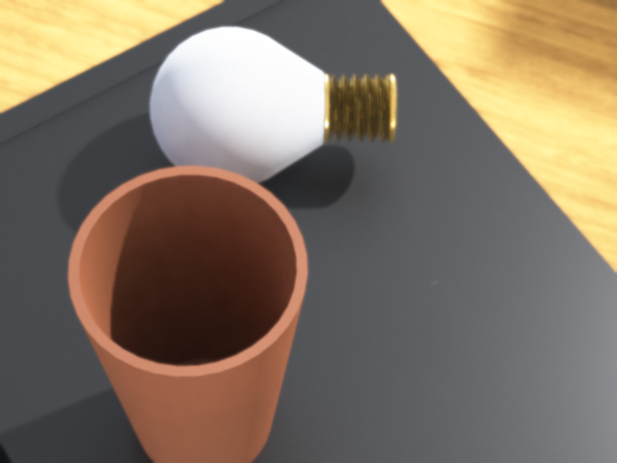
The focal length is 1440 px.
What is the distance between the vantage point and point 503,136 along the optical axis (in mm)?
2051

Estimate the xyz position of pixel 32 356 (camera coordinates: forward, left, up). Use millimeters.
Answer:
(505, 97, -44)

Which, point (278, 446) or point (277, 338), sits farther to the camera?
point (278, 446)

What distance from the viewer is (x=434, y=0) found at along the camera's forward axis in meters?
2.170

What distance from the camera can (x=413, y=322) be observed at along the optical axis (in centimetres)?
51.5

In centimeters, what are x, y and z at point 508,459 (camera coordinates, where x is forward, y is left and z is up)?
(49.0, -6.8, -7.8)

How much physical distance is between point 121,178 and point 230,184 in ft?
0.443

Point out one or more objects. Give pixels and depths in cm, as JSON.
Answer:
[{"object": "bulb", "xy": [258, 105], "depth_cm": 49.8}]

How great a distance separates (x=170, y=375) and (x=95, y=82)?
208 millimetres

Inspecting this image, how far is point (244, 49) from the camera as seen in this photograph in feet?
1.652

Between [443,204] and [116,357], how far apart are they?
0.620 feet

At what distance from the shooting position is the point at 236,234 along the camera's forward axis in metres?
0.436

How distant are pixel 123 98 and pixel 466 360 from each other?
0.554ft

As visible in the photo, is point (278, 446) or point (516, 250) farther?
point (516, 250)

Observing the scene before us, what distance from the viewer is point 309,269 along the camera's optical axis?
52.5 cm

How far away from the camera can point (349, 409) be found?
49.8 cm

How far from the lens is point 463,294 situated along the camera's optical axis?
1.711ft
